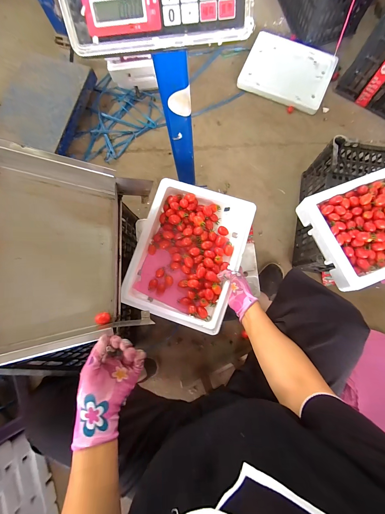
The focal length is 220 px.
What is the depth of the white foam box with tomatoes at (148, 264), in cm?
58.6
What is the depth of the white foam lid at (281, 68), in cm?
91.7
